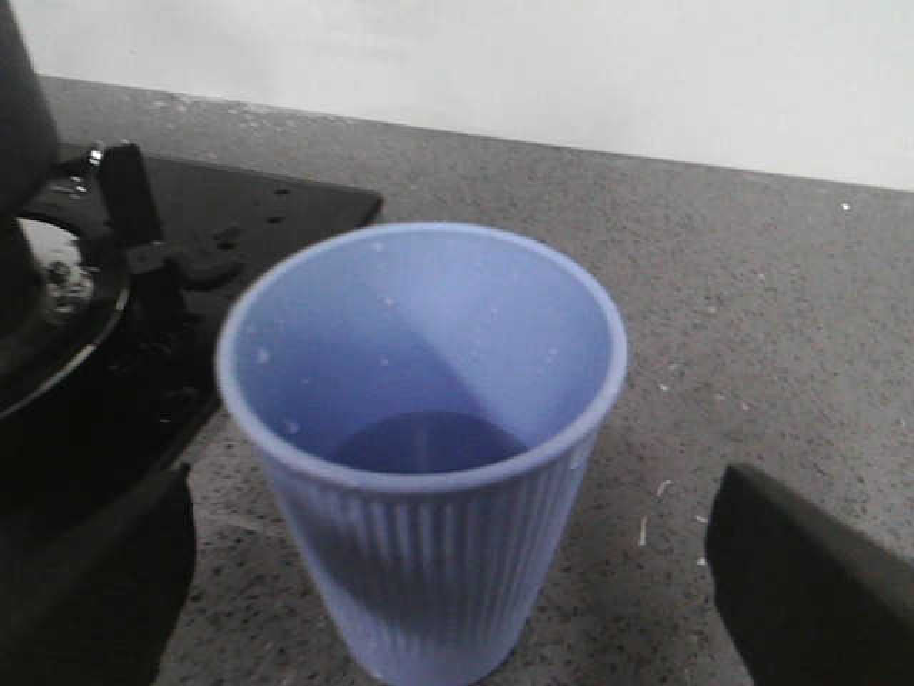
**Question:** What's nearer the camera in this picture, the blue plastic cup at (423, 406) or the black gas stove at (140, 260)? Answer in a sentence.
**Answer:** Of the two, the blue plastic cup at (423, 406) and the black gas stove at (140, 260), the one nearest the camera is the blue plastic cup.

